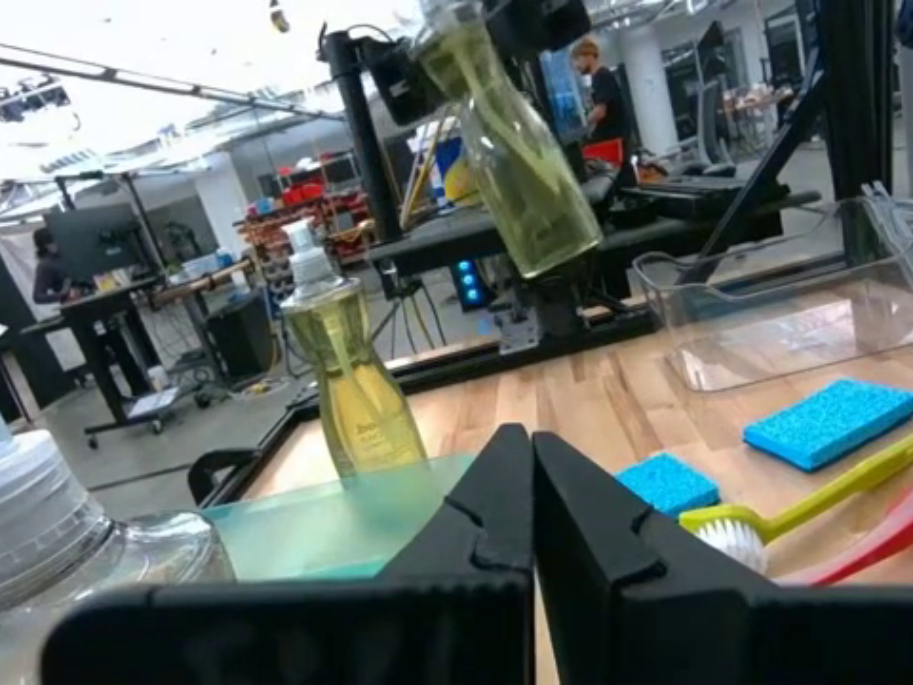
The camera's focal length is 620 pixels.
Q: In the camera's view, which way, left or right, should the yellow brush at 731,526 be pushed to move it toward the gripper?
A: left
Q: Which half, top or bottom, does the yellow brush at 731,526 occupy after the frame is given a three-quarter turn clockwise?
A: top
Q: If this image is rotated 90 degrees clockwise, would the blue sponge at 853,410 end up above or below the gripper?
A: below
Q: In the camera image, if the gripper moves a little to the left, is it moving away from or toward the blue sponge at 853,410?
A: away from
